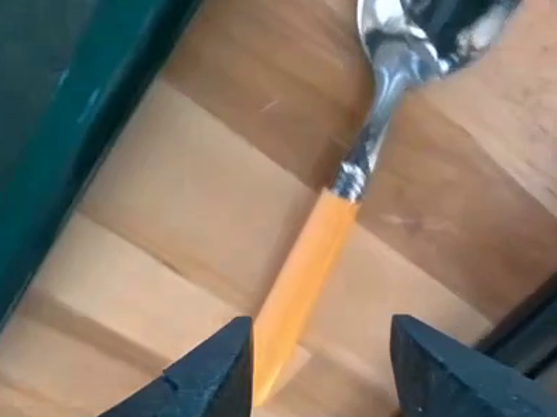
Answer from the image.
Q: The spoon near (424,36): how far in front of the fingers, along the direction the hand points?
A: ~1.9 in.
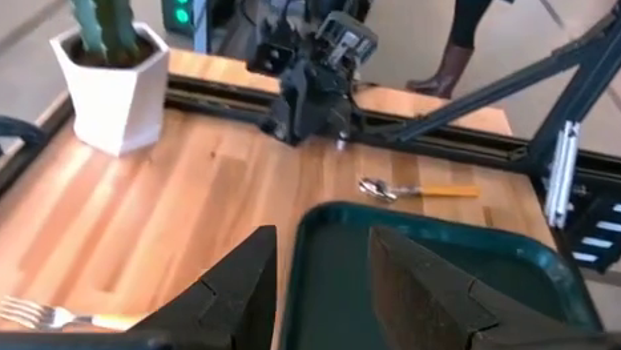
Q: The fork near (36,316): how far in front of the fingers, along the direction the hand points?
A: ~10.3 in.
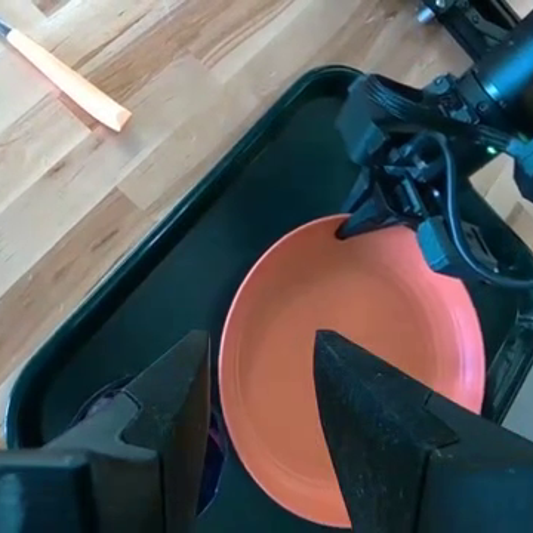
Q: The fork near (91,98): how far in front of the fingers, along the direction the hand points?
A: ~12.1 in.
